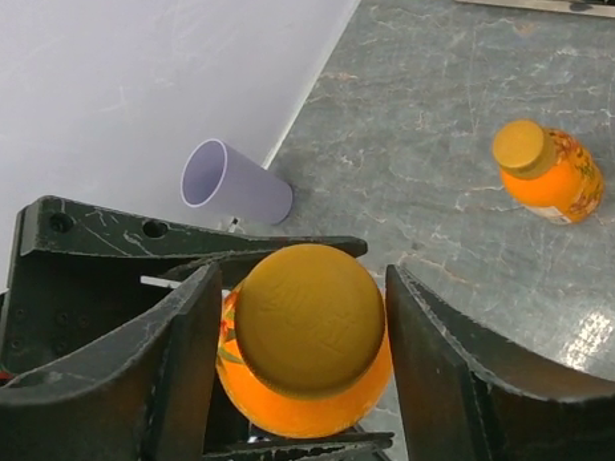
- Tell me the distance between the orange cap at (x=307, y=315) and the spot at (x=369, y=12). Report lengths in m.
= 0.644
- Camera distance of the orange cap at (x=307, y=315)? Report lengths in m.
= 0.134
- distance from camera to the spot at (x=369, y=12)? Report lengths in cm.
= 68.8
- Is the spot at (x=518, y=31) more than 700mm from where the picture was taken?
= nope
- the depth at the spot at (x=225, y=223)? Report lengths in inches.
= 30.8
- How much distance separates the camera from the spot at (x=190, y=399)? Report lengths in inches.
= 4.0
